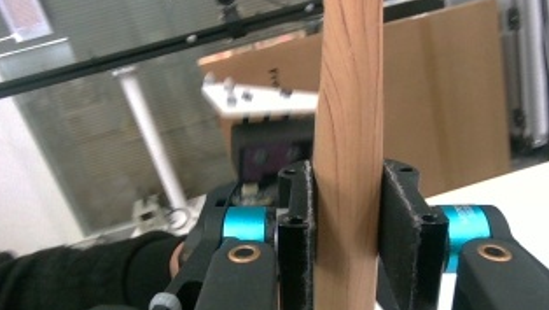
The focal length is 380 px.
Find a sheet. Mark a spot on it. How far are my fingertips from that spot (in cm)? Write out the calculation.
Where the fingertips would meet: at (336, 200), depth ~ 11.2 cm
Sheet: at (20, 9), depth ~ 216.6 cm
Forward = object depth - fingertip depth = 216.6 - 11.2 = 205.4 cm
Right of the fingertips ~ -165.3 cm
Down from the fingertips ~ -97.2 cm
Total distance = sqrt(forward**2 + right**2 + down**2) = sqrt(205.4**2 + (-165.3)**2 + (-97.2)**2) = 281.0 cm
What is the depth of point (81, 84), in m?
2.342
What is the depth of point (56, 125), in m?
2.390
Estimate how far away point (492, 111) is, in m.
1.871
